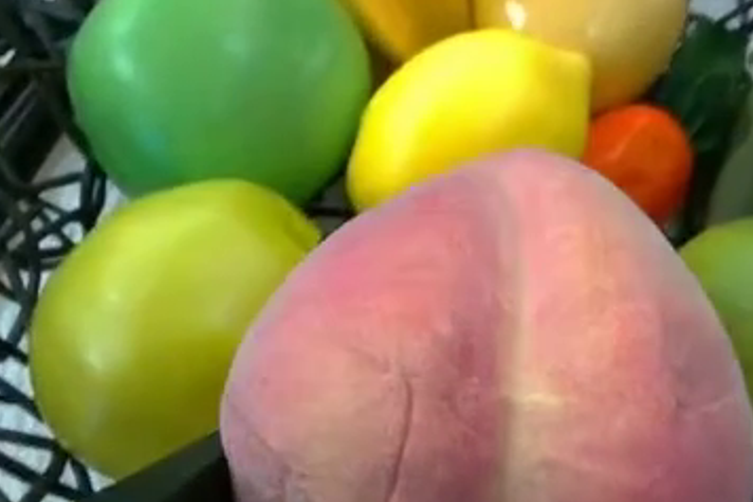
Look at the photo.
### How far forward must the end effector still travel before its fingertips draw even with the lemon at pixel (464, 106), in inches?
about 2.9in

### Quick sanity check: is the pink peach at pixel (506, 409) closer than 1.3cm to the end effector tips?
no

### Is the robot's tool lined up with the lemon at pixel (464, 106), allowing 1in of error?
no

